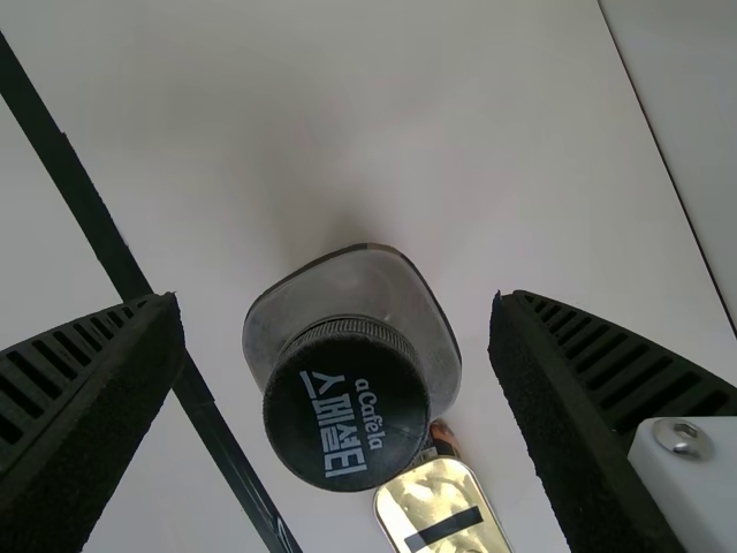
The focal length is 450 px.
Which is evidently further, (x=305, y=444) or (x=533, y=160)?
(x=533, y=160)

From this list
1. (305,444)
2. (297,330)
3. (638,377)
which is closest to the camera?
(638,377)

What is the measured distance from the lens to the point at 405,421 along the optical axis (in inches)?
4.10

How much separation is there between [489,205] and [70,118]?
0.804 feet

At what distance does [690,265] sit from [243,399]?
280 mm

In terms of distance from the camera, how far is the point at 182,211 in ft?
0.858

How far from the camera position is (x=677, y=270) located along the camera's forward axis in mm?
267

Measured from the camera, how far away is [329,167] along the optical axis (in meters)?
0.259

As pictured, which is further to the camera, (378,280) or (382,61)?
(382,61)

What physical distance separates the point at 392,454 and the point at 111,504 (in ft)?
0.872

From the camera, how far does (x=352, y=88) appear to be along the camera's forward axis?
0.254m

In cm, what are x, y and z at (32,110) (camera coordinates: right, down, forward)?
(-19.1, -9.4, 25.4)

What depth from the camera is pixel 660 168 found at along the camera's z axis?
0.853 ft

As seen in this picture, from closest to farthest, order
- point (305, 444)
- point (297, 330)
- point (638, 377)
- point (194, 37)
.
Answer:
point (638, 377) → point (305, 444) → point (297, 330) → point (194, 37)

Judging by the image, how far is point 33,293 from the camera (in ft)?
0.875

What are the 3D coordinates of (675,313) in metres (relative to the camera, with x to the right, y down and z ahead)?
(0.185, 0.023, 0.270)

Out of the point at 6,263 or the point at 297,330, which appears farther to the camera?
the point at 6,263

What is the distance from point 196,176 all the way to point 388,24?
0.138 m

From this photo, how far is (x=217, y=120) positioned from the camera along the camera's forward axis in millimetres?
256

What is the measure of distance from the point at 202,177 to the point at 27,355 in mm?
194

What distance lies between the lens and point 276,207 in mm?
262

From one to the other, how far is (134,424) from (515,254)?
22.5cm

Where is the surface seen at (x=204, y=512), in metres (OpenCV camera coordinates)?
(-0.104, 0.150, 0.284)
